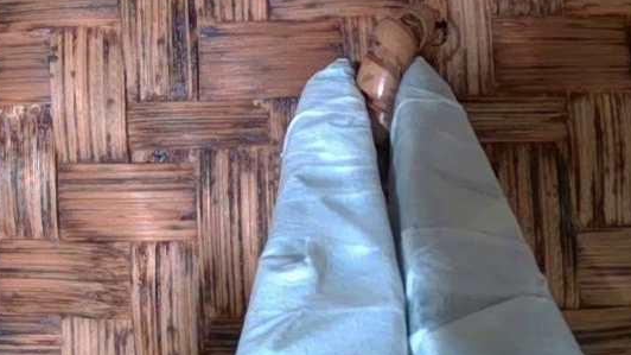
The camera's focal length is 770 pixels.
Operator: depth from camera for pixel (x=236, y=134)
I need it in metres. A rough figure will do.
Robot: 0.15
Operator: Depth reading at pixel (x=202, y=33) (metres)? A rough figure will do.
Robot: 0.15
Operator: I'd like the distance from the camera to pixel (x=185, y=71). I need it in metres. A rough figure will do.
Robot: 0.15
